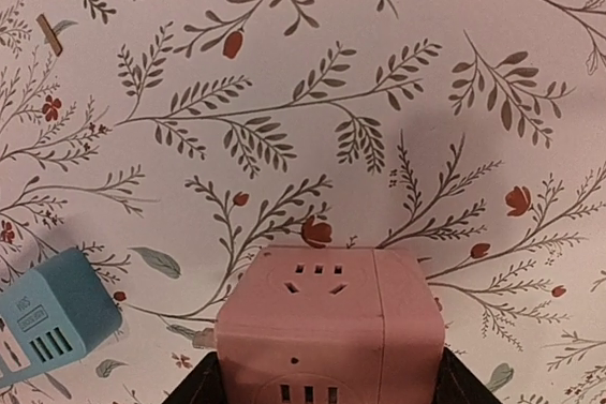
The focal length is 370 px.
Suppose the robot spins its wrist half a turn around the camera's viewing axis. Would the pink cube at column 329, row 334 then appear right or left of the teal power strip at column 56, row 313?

Left.

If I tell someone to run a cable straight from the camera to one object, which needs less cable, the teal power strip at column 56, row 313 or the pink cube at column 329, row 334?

The pink cube.

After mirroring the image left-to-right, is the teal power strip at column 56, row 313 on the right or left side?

Right.

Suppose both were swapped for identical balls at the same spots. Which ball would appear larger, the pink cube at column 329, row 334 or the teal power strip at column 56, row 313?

The pink cube.

